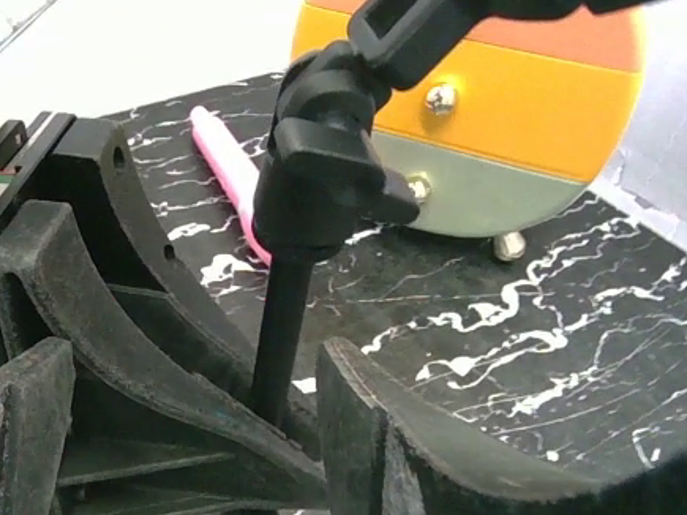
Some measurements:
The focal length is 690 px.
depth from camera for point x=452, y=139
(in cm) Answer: Maybe 50.0 centimeters.
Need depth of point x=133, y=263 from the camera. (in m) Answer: It's roughly 0.171 meters from the lens.
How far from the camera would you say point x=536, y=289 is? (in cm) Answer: The camera is 55.4 centimeters from point x=536, y=289.
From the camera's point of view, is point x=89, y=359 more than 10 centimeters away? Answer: Yep.
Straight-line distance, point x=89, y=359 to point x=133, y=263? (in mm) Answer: I'd say 37 millimeters.
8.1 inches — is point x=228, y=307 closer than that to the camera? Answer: Nope.
